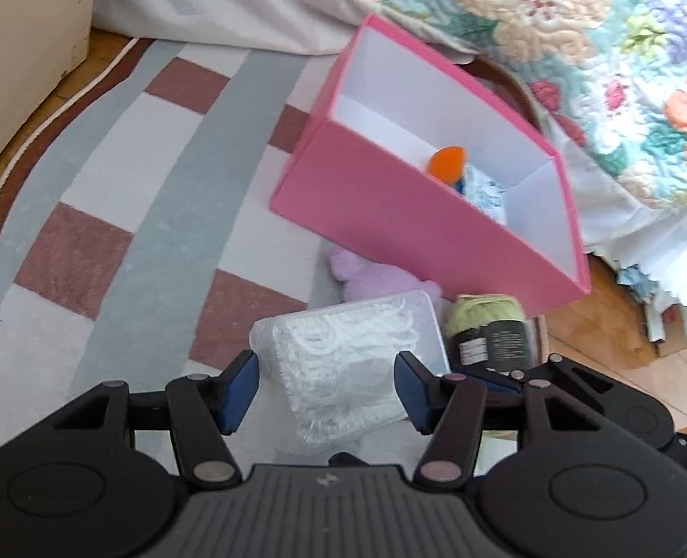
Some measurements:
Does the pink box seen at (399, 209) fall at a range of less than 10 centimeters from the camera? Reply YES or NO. NO.
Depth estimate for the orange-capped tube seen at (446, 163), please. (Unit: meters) Approximately 0.400 meters.
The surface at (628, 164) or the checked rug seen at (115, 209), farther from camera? I think the surface at (628, 164).
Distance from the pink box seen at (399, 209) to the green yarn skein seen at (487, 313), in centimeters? About 11.3 centimeters, straight-line.
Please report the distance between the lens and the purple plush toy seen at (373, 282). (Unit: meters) It's about 0.284 meters away.
